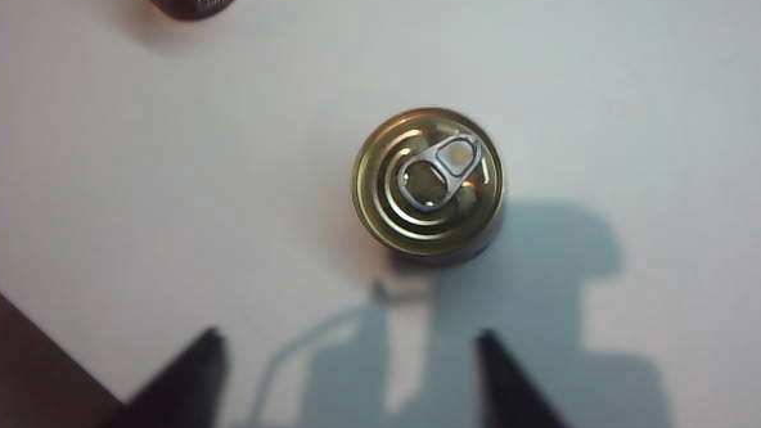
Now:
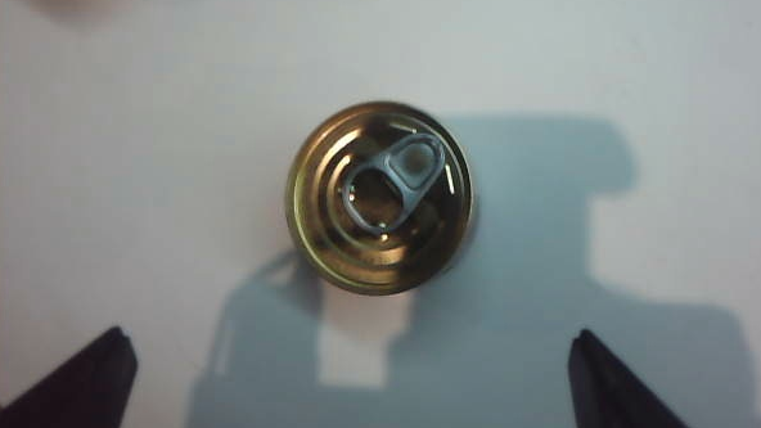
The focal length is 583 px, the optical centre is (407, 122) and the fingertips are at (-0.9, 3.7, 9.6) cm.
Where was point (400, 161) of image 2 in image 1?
[445, 154]
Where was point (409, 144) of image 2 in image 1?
[453, 141]
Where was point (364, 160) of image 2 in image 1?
[416, 153]
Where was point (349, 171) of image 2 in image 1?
[403, 161]
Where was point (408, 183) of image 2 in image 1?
[451, 171]
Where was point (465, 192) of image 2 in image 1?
[498, 179]
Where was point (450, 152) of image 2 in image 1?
[486, 149]
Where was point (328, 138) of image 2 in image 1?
[387, 135]
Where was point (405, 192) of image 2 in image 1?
[449, 178]
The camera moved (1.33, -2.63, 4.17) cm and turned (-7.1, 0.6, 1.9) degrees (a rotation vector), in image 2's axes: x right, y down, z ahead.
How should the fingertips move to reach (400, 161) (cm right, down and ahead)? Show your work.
In image 1: (445, 154)
Lens distortion: small
Without the rotation = (445, 154) rotated by (7.1, -0.6, -1.9) degrees = (439, 80)
Shift in y = 80 - 161 = -81 px
Pixels from centre = 80 - 122 = -42 px
Depth = (focal length · move down - pixels from centre · move ahead) / shift = (583 · (-2.63) - (-42) · 4.17) / (-81) = (-1533.29 - (-175.14)) / (-81) = -1358.15 / (-81) = 16.8 cm
Right of the camera = (x - centre x) · depth / focal length = (400 - 407) · 16.8 / 583 = -0.2 cm
Down from the camera = (y - centre y) · depth / focal length = (161 - 122) · 16.8 / 583 = 1.1 cm
Offset = (right, down, depth) - fingertips = (-0.2, 1.1, 16.8) - (-0.9, 3.7, 9.6) = (0.7, -2.6, 7.2) cm
Between the fingers? no
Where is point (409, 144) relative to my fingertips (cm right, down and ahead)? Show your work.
In image 1: (453, 141)
Lens distortion: small
Without the rotation = (453, 141) rotated by (7.1, -0.6, -1.9) degrees = (446, 67)
Shift in y = 67 - 144 = -77 px
Pixels from centre = 67 - 122 = -55 px
Depth = (focal length · move down - pixels from centre · move ahead) / shift = (583 · (-2.63) - (-55) · 4.17) / (-77) = (-1533.29 - (-229.35)) / (-77) = -1303.94 / (-77) = 16.9 cm
Right of the camera = (x - centre x) · depth / focal length = (409 - 407) · 16.9 / 583 = 0.1 cm
Down from the camera = (y - centre y) · depth / focal length = (144 - 122) · 16.9 / 583 = 0.6 cm
Offset = (right, down, depth) - fingertips = (0.1, 0.6, 16.9) - (-0.9, 3.7, 9.6) = (1.0, -3.1, 7.3) cm
Between the fingers? no
